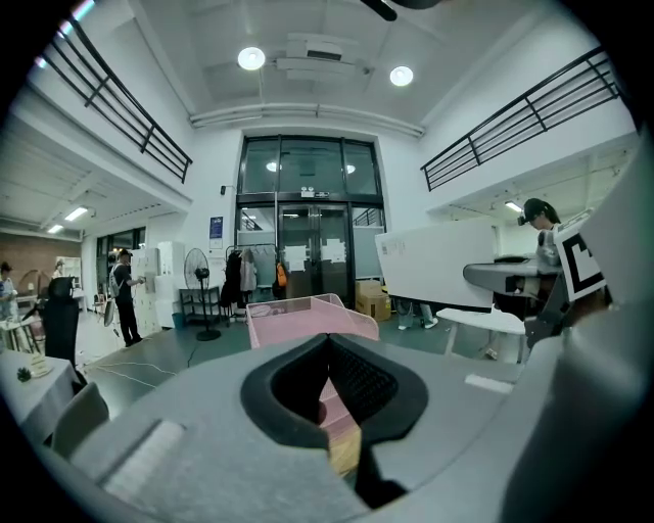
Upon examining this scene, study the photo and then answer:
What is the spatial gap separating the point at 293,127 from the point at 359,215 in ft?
8.821

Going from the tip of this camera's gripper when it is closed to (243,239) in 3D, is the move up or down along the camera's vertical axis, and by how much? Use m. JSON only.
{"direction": "up", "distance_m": 0.471}

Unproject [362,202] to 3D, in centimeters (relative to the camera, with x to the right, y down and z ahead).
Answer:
(85.8, -133.7, 347.0)

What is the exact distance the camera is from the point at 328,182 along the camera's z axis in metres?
3.453

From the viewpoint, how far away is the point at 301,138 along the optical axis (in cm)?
336.0

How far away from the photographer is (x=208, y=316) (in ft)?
8.044

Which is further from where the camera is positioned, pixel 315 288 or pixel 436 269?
pixel 315 288

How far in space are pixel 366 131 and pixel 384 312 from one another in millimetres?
4345

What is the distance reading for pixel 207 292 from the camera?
239.8 cm

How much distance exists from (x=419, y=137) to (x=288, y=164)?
12.576ft

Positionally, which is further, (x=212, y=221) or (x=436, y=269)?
(x=212, y=221)

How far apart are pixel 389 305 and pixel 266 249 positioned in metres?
2.626

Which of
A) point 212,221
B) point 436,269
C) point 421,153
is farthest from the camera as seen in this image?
point 421,153

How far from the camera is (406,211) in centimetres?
333.8

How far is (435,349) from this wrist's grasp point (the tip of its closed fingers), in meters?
2.229

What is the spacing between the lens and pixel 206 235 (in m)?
2.638

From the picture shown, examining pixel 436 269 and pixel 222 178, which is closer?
pixel 436 269

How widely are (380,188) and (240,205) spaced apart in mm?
3366

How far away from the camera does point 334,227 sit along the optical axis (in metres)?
3.402

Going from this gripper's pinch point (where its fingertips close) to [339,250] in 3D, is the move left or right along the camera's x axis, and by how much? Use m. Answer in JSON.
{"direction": "right", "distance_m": 0.300}

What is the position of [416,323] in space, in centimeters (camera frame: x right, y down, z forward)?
(154.5, 109.9, 230.3)

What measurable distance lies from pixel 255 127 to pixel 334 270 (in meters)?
3.904

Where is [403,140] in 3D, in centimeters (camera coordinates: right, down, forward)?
(216.9, -334.6, 343.1)

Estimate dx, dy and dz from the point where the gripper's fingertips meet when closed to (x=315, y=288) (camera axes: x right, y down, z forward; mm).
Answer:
(-239, 583, 3172)

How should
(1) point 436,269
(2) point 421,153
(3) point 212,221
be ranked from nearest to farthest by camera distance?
(1) point 436,269
(3) point 212,221
(2) point 421,153

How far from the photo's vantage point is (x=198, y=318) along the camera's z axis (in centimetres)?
241.7

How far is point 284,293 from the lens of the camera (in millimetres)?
3033
